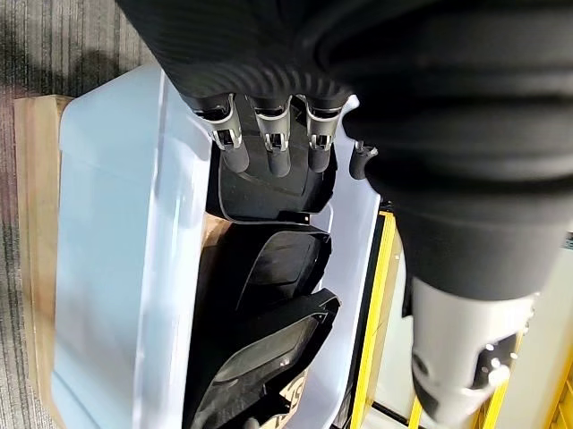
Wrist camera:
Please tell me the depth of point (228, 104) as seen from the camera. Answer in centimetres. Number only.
12.2
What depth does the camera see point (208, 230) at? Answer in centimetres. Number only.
27.9
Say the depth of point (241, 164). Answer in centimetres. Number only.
16.6
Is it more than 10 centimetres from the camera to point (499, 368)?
no
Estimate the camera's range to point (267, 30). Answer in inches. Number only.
2.5
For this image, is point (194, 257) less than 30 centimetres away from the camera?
yes
